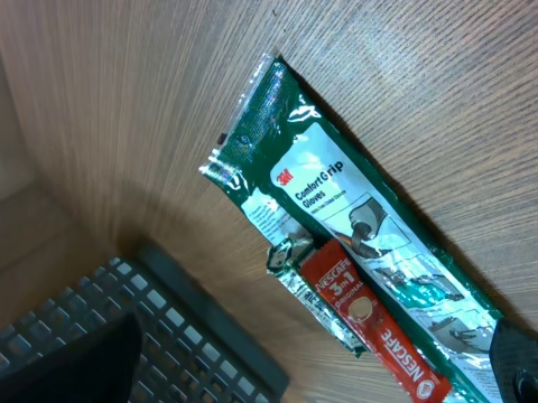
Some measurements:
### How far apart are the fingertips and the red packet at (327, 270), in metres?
About 0.146 metres.

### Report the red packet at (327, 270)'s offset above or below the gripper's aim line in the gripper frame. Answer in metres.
Down by 0.071 metres.

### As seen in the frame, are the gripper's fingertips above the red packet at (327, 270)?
No.

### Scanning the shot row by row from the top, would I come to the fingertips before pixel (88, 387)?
Yes.

